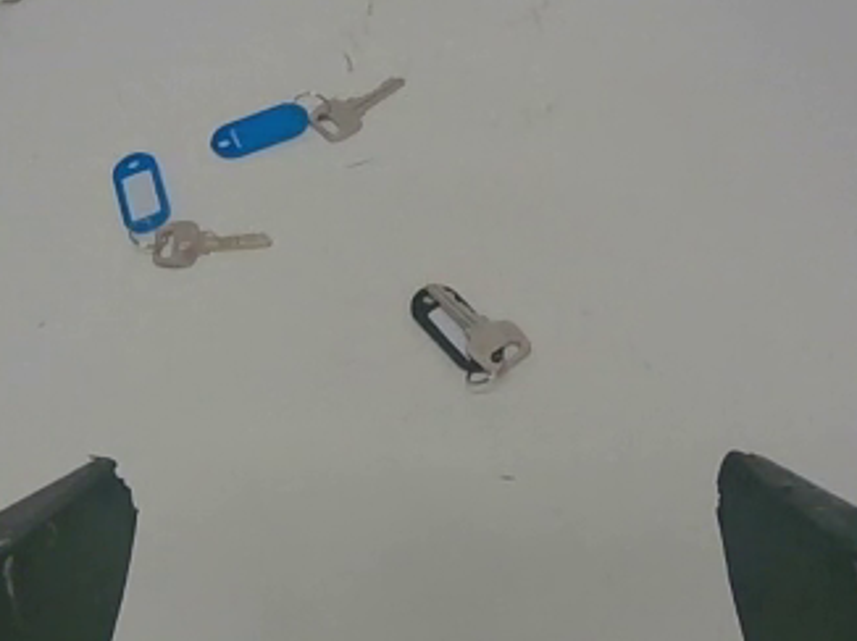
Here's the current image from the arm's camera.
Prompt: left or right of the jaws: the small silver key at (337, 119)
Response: left

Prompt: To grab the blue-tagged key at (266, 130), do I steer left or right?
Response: left

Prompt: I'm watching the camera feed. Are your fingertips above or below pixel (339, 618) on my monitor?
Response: above

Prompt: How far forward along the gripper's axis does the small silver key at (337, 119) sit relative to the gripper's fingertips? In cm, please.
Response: 32.4 centimeters

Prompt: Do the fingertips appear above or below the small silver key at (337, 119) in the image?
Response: below

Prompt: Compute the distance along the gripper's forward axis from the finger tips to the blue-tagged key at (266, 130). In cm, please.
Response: 31.8 centimeters

